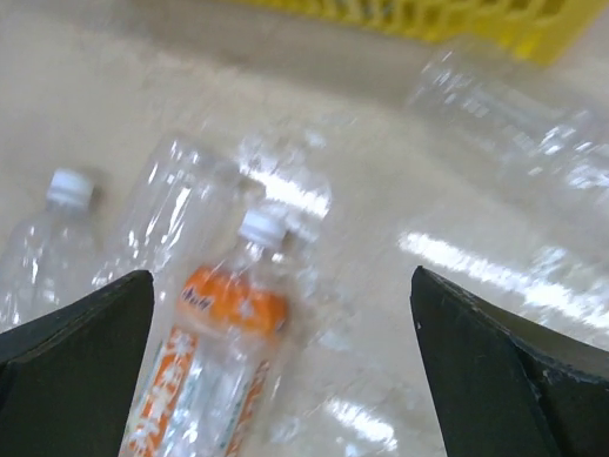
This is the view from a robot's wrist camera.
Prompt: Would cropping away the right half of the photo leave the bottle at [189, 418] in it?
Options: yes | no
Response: yes

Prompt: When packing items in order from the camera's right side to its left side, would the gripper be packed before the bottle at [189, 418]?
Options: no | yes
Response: yes

